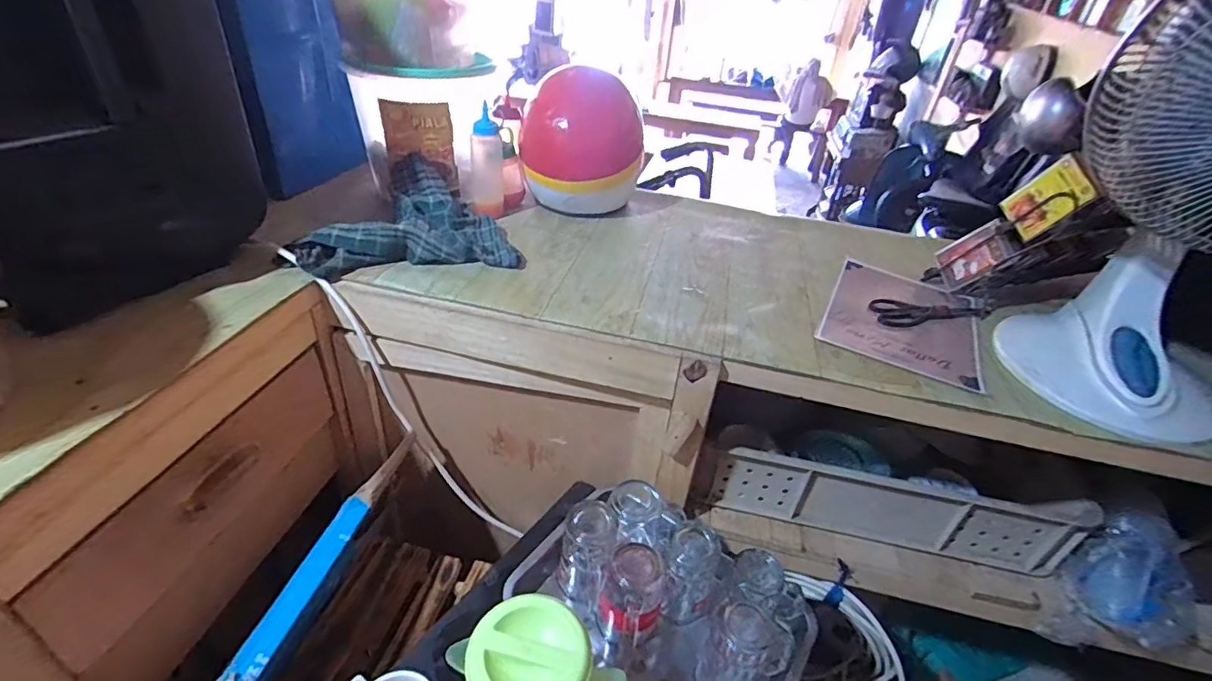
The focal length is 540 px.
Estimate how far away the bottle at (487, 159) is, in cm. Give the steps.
Edges: (486, 102), (485, 216)
True span: about 20.2 cm
Apparent span = sqrt((486 - 485)^2 + (216 - 102)^2) = 114 px
Depth = focal length * true span / apparent span = 540 * 20.2 / 114 = 95.7 cm
